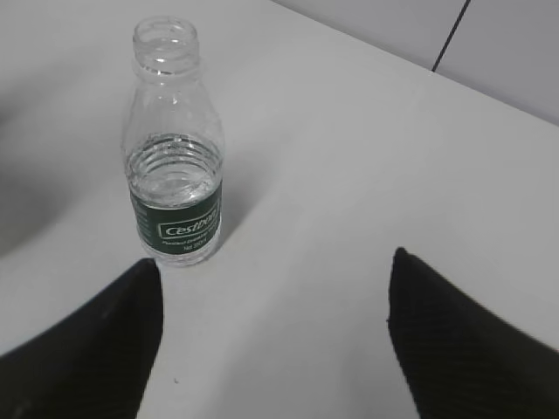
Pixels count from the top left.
the bottle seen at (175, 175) left or right of hand:
left
